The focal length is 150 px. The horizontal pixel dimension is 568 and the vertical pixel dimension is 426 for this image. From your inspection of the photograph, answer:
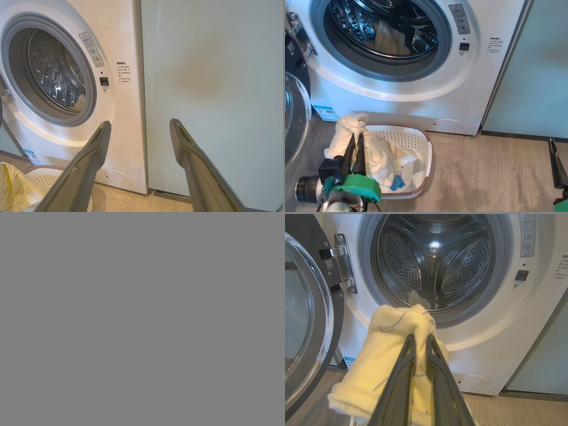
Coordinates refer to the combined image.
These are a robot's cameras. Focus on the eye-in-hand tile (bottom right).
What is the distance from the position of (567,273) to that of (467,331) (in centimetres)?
24.5

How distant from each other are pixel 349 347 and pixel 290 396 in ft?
1.047

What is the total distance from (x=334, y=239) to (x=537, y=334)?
1.744 ft

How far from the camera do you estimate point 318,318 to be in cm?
24.3

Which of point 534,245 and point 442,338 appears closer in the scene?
point 534,245

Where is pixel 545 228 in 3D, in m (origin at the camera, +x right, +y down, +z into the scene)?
(0.213, -0.163, 0.248)

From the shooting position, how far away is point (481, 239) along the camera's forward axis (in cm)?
29.3

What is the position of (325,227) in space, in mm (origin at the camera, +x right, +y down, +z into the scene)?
(-210, -194, 281)

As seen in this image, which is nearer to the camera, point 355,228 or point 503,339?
point 355,228

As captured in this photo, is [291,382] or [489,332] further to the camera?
[489,332]

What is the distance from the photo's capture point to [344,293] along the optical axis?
0.365 meters

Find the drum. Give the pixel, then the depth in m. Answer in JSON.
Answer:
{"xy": [435, 263], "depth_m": 0.363}

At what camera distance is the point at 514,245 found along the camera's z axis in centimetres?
27.7

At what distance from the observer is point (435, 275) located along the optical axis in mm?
379

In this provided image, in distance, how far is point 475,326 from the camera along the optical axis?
400 mm

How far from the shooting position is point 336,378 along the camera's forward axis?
616 mm

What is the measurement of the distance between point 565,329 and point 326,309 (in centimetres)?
52.0

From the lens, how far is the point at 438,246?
338 millimetres
